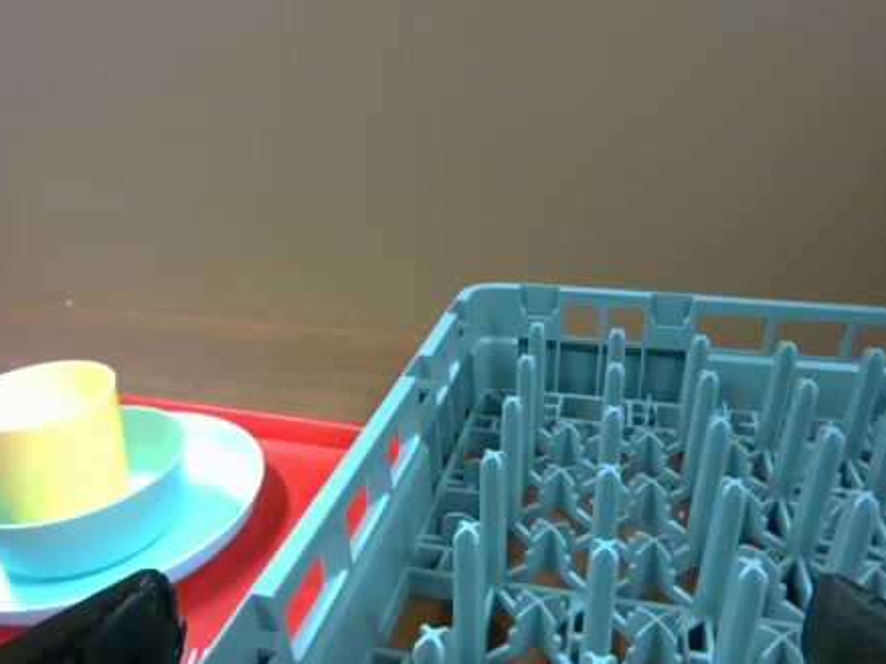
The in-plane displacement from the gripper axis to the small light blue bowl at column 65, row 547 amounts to 209 mm to the left and 144 mm down.
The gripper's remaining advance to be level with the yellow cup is 229 mm.
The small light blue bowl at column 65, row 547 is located 311 mm from the end effector's fingertips.
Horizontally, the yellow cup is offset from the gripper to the left.
